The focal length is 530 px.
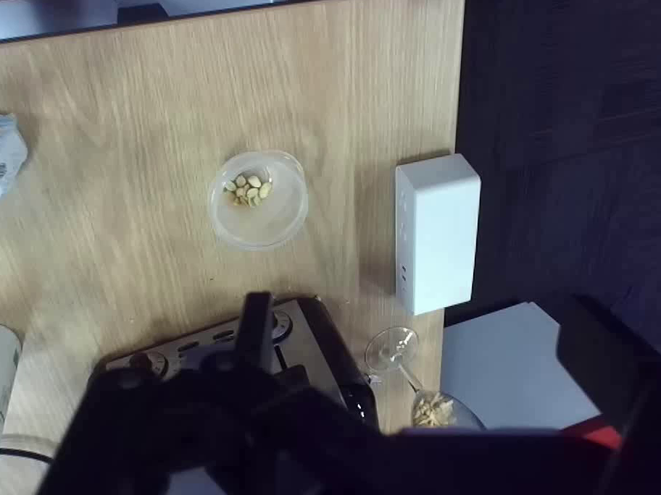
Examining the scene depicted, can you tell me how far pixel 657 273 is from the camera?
2283mm

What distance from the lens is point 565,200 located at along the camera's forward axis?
1.889 meters

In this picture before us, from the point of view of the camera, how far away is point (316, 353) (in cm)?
55.5

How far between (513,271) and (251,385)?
6.554 feet

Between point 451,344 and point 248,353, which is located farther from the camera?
point 451,344

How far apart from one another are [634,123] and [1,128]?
1.921 meters

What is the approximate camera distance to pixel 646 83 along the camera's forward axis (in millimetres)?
1741

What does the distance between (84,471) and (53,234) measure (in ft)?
1.594

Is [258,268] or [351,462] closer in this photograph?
[351,462]

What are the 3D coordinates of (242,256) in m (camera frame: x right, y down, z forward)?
(-0.099, 0.010, 0.593)

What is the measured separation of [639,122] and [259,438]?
207.1 cm

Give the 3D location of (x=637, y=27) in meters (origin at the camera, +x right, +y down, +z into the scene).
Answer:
(0.921, -0.663, 1.616)

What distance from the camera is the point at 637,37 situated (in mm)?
1637

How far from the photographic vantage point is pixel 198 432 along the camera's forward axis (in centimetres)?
11.3

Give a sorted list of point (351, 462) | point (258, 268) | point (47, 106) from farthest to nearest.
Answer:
1. point (258, 268)
2. point (47, 106)
3. point (351, 462)

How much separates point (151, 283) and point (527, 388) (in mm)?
1396

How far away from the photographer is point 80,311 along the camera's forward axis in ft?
1.836

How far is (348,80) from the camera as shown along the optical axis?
1.746 feet

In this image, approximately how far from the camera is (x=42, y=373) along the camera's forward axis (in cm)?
58.1

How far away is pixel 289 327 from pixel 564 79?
141.6cm

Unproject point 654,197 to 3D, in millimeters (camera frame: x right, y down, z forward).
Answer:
(1228, -191, 2038)

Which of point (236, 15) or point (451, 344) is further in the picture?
point (451, 344)

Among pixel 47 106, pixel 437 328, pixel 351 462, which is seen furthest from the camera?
pixel 437 328
